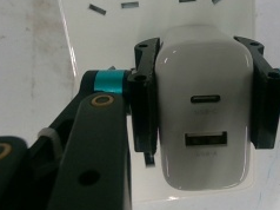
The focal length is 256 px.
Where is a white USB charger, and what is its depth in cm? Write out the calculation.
Pixel: (204, 110)
Opposite edges: (159, 108), (250, 108)
Size in the image = 250 - 159 = 91 px
Physical size ~ 3.1 cm
Depth = focal length * physical size / size in the image = 256 * 3.1 / 91 = 8.7 cm
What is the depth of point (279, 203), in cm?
18.4
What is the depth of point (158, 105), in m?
0.088
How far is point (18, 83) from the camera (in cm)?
15.0
